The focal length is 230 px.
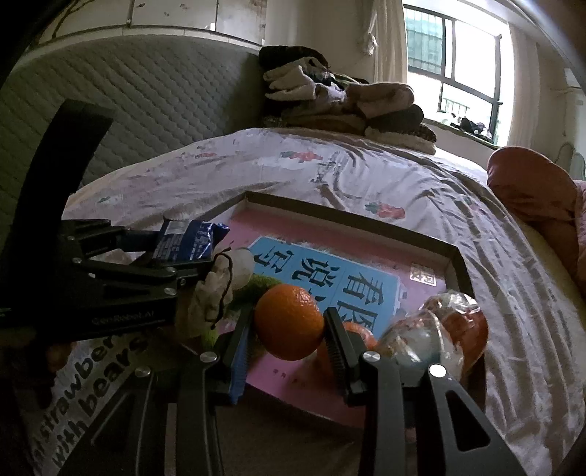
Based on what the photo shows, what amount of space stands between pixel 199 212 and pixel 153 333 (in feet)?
0.678

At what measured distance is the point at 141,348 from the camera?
143 mm

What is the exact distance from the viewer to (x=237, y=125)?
1005 mm

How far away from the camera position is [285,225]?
0.290m

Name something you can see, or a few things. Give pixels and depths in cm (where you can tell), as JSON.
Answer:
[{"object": "clear-wrapped sweets", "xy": [440, 326]}, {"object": "round orange mandarin", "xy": [289, 322], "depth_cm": 10.2}]

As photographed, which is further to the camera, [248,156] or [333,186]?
[248,156]

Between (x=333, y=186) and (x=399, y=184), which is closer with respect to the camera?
(x=333, y=186)

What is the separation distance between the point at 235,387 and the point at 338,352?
0.043m

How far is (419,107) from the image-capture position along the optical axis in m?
0.809

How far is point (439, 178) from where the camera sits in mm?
493

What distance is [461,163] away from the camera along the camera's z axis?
2.889ft

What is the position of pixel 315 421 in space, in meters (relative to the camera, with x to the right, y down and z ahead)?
(0.013, 0.083, 0.091)

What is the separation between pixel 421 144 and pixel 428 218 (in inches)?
33.06

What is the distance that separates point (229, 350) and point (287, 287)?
46 mm

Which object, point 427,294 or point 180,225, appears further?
point 427,294

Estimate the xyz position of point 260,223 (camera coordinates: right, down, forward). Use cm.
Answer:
(-4.0, -4.4, 29.4)

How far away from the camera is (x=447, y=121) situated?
189.5 centimetres

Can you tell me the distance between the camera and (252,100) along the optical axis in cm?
104.2
